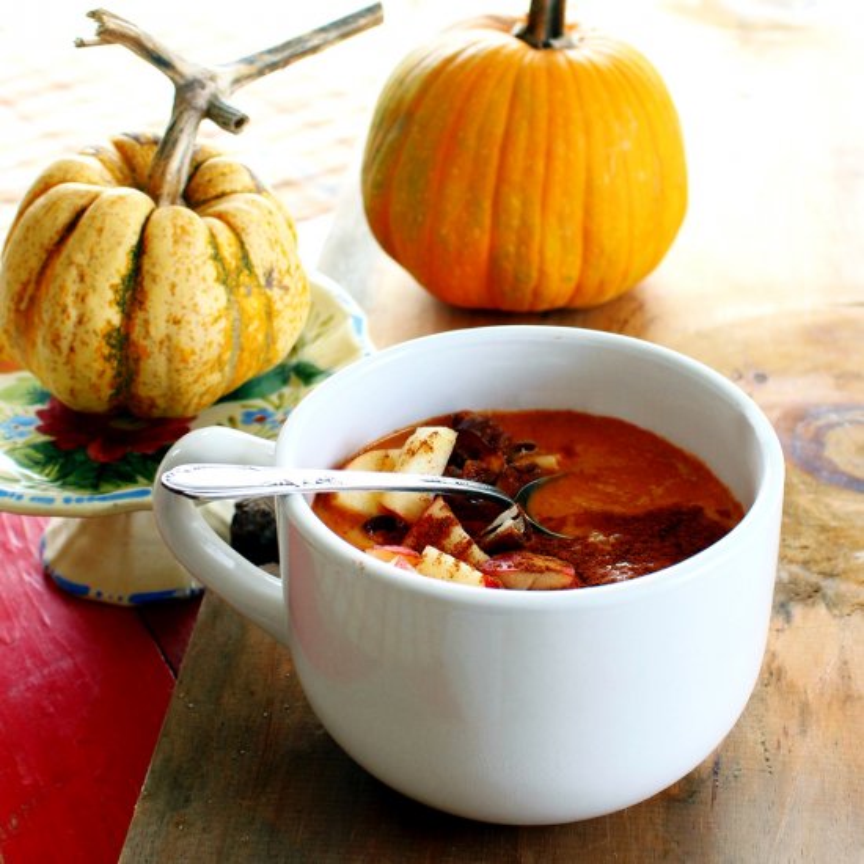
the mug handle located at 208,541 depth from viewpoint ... 49.7 centimetres
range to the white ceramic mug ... 43.0 centimetres
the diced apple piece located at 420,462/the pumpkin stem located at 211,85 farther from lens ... the pumpkin stem
